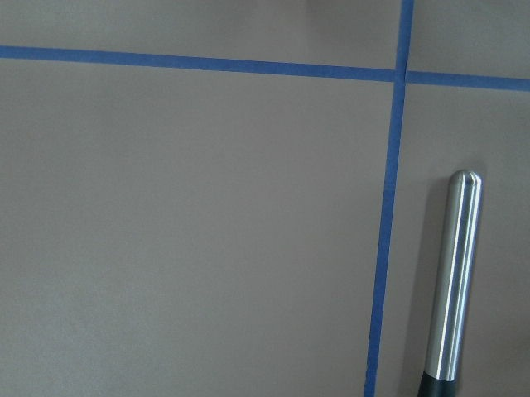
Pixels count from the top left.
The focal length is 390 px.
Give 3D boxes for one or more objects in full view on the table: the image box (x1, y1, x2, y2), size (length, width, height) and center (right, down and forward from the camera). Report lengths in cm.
1. silver metal rod: [425, 170, 482, 381]; [17.2, 2.7, 1.8]; [15.4, 6.4, 31.9] cm

